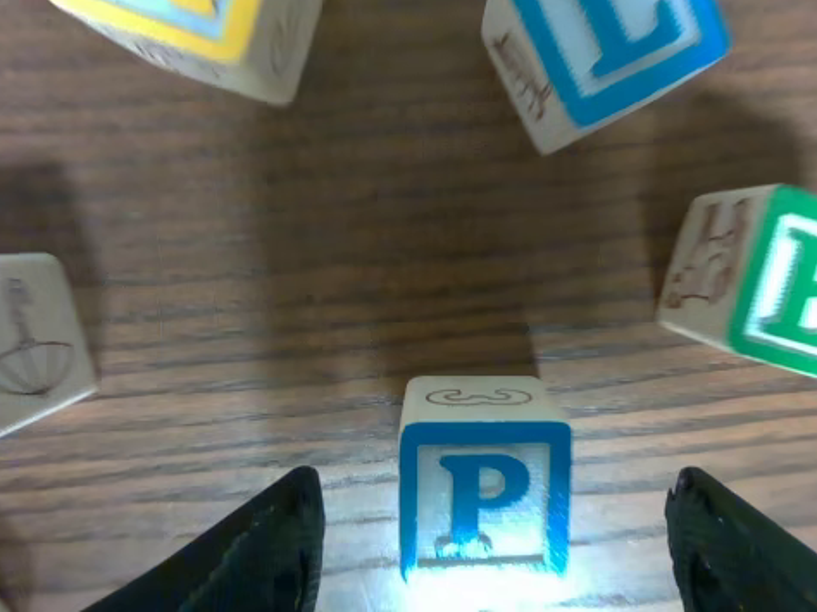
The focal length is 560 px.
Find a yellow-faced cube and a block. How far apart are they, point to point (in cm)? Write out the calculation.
Yellow-faced cube: pixel (230, 37), depth ~ 8.4 cm
Block: pixel (788, 269), depth ~ 9.8 cm
Gap in the image plane ~ 9.8 cm
Depth gap = 9.8 - 8.4 = 1.4 cm
Total distance = sqrt(gap in the image plane**2 + depth gap**2) = sqrt(9.8**2 + 1.4**2) = 9.9 cm
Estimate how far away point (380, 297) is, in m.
0.121
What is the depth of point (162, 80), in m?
0.111
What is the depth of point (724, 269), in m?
0.104
